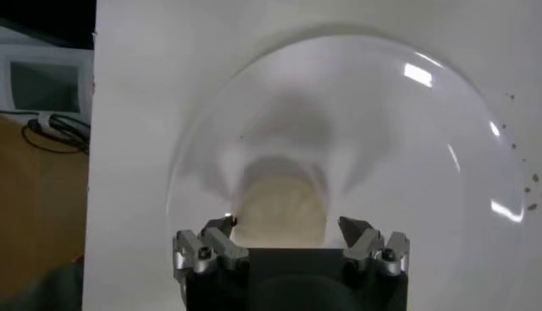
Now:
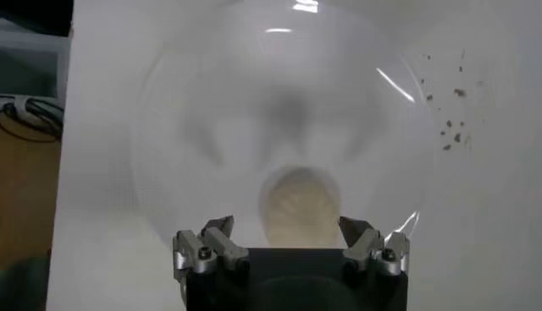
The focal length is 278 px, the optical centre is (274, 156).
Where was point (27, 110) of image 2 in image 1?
[51, 126]
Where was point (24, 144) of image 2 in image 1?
[49, 155]
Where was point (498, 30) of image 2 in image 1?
out of view
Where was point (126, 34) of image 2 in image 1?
[155, 83]
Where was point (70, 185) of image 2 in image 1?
[99, 260]
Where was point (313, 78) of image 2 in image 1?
[374, 130]
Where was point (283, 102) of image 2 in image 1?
[338, 160]
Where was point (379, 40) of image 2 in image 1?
[454, 80]
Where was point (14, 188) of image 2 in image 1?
[43, 199]
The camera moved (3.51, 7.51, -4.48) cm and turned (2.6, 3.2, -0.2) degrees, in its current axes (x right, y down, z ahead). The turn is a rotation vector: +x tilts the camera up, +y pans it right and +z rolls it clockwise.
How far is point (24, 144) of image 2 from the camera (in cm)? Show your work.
Same point in image 1: (49, 155)
Lens distortion: small
Without the rotation = (49, 155) rotated by (-2.6, -3.2, 0.2) degrees = (22, 167)
Disparity in y = 167 - 144 = 23 px
Pixels from centre = 167 - 156 = 11 px
Depth = (focal length * move down - pixels from centre * move ahead) / disparity = (278 * 7.51 - 11 * (-4.48)) / 23 = (2087.78 - (-49.28)) / 23 = 2137.06 / 23 = 92.9 cm
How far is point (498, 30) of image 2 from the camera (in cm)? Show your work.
Same point in image 1: out of view, so can't triangulate
Estimated depth ~ 34.9 cm
